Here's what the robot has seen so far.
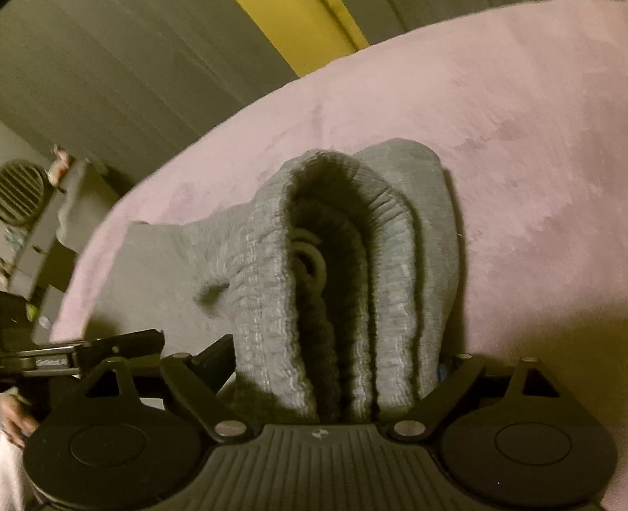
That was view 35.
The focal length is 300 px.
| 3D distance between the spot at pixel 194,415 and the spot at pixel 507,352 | 12.7 centimetres |
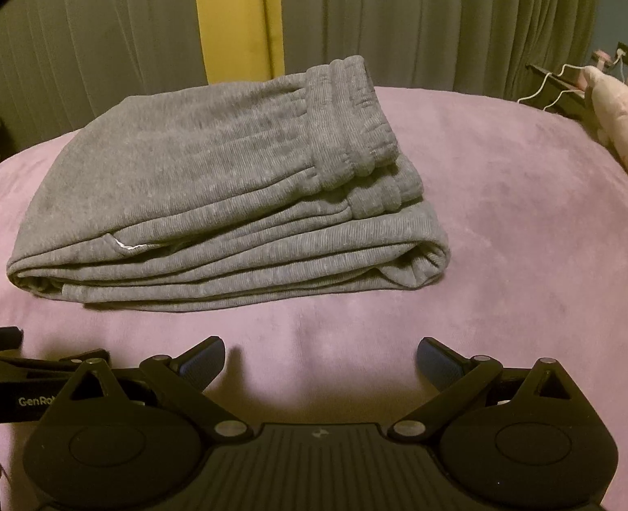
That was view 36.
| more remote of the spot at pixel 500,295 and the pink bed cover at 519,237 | the pink bed cover at 519,237 |
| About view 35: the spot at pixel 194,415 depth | 6.0 centimetres |
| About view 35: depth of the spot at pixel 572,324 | 9.8 centimetres |
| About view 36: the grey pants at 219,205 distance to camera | 15.5 centimetres |
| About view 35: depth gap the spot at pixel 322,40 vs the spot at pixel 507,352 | 69.2 centimetres |
